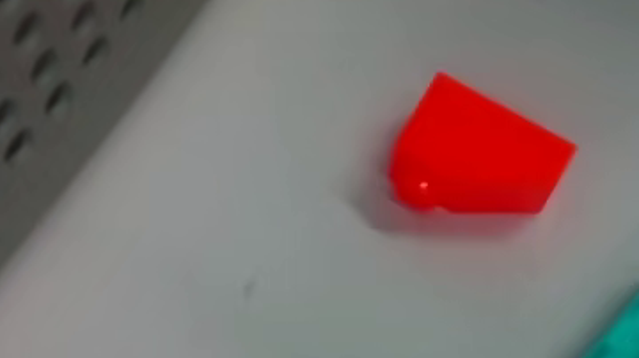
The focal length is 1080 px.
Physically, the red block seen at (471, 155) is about 32 millimetres in length.
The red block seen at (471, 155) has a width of 23 millimetres.
